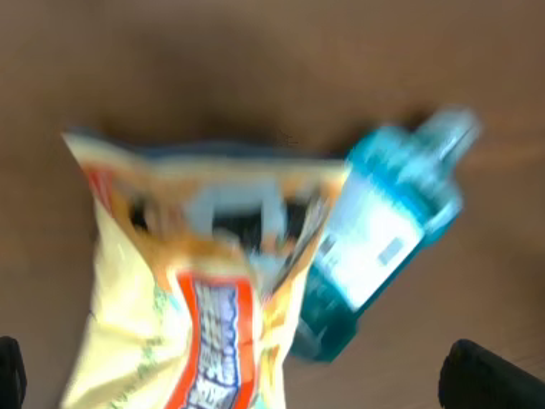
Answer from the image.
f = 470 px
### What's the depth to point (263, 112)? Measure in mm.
Point (263, 112) sits about 334 mm away.

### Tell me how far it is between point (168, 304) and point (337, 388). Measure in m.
approx 0.125 m

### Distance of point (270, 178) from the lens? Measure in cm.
Its depth is about 24.0 cm.

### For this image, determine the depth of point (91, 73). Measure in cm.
That's 31.1 cm.

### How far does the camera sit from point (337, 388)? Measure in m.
Its depth is about 0.289 m.

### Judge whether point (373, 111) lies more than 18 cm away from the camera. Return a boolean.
true

